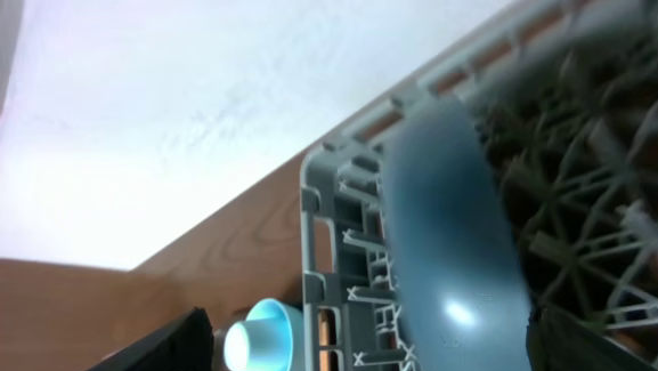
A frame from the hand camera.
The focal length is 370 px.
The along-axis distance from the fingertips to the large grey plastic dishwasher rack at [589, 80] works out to 23.8 cm.
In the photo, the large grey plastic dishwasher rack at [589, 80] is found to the right of the gripper.
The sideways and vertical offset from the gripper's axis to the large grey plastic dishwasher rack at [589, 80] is 18.1 cm right and 3.9 cm up.
